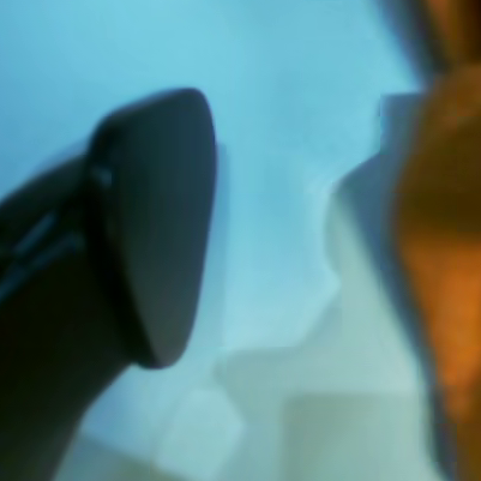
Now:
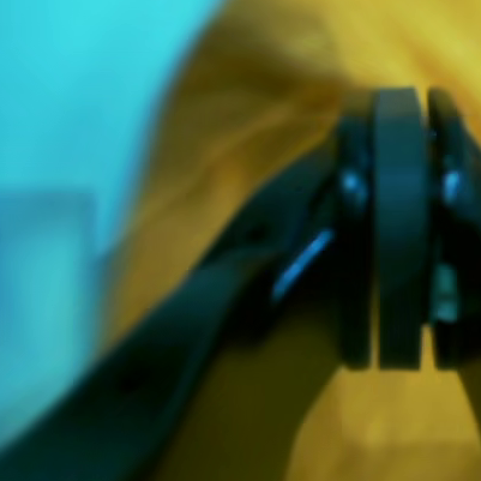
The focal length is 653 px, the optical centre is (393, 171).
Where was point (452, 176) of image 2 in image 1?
on the gripper
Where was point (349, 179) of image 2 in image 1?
on the gripper
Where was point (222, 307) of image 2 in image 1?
on the gripper
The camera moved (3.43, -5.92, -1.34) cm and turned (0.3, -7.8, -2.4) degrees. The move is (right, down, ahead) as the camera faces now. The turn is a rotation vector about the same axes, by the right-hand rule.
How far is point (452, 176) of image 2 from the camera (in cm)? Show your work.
Match in image 1: it moves with the camera, so can't triangulate
Estimated depth ≈ 9.6 cm
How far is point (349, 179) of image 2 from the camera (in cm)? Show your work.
Match in image 1: it moves with the camera, so can't triangulate
Estimated depth ≈ 9.6 cm
